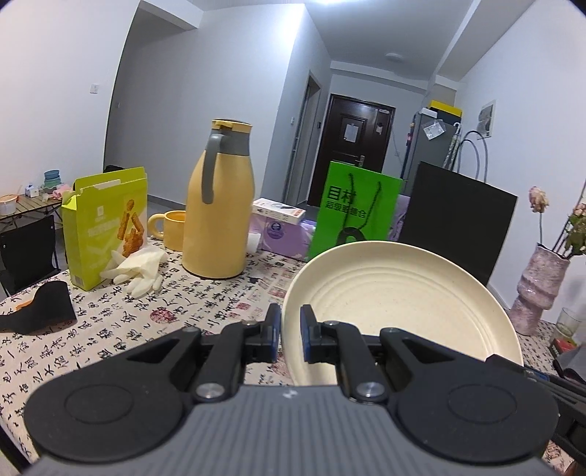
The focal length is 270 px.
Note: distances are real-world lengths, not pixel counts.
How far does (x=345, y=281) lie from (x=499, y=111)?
7.766 feet

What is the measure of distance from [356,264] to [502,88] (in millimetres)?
2421

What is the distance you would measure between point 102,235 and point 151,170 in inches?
137.08

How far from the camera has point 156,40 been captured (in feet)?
9.082

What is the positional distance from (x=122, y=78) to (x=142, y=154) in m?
1.414

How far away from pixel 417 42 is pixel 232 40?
7.513ft

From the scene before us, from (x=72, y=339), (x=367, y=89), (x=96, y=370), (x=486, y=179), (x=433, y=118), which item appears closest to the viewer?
(x=96, y=370)

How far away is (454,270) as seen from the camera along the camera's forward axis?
0.223 metres

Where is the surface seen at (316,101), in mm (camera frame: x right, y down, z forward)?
(397, -2317, 4041)

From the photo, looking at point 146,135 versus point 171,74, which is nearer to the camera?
point 171,74

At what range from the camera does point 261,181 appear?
300.4 cm

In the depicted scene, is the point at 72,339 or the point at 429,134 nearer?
the point at 72,339

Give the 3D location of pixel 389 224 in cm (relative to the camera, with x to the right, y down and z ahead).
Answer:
(23.0, -4.3, 61.5)

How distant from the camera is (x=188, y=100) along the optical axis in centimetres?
291.7

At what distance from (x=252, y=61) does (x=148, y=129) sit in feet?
5.631

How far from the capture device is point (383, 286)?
0.224 metres

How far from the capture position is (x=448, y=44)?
85.96 inches

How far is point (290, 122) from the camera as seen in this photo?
3.207 metres

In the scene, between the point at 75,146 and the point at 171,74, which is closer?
the point at 75,146

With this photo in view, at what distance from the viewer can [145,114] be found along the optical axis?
3.136 metres

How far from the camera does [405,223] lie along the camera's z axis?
1.986 ft

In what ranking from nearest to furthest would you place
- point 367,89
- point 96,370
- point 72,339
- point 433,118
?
point 96,370 < point 72,339 < point 433,118 < point 367,89

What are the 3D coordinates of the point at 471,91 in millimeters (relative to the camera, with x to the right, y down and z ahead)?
(2030, -1718, 2245)
